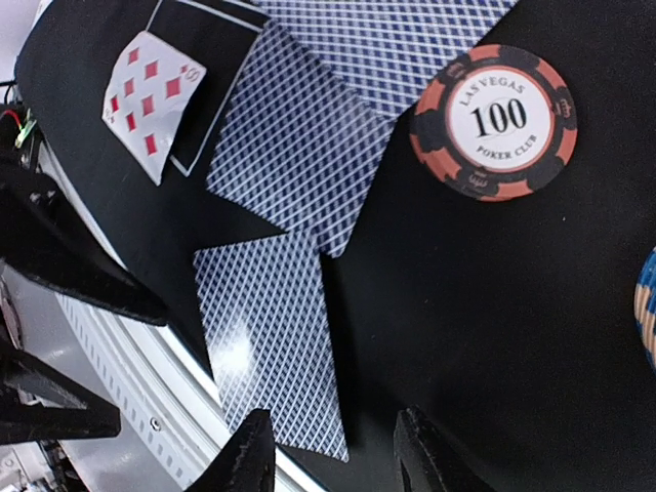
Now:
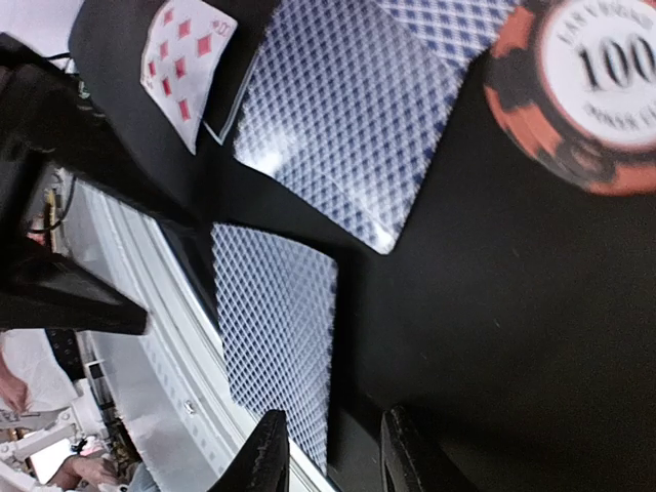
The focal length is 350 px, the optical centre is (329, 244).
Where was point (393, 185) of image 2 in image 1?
[342, 204]
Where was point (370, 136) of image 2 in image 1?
[323, 169]
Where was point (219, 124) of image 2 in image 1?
[188, 158]
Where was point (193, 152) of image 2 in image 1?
[157, 182]
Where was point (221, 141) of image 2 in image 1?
[188, 173]
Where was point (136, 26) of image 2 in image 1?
[93, 59]
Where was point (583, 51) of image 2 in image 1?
[476, 110]
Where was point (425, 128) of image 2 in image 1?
[366, 162]
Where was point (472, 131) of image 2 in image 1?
[399, 164]
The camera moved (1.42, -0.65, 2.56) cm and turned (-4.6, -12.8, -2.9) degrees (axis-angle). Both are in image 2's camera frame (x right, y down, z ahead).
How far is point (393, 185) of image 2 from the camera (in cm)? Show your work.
In image 1: (342, 204)
Lens distortion: small
Corrected for the turn = (342, 204) rotated by (4.6, 12.8, 2.9) degrees = (426, 176)
Parallax in x = 426 - 393 = 33 px
Pixels from centre = 426 - 329 = 97 px
Depth = (focal length · move right - pixels from centre · move ahead) / parallax = (350 · 1.42 - 97 · 2.56) / 33 = (497 - 248.32) / 33 = 248.68 / 33 = 7.5 cm
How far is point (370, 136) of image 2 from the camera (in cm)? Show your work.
In image 1: (323, 169)
Lens distortion: small
Corrected for the turn = (323, 169) rotated by (4.6, 12.8, 2.9) degrees = (408, 139)
Parallax in x = 408 - 370 = 38 px
Pixels from centre = 408 - 329 = 79 px
Depth = (focal length · move right - pixels from centre · move ahead) / parallax = (350 · 1.42 - 79 · 2.56) / 38 = (497 - 202.24) / 38 = 294.76 / 38 = 7.8 cm
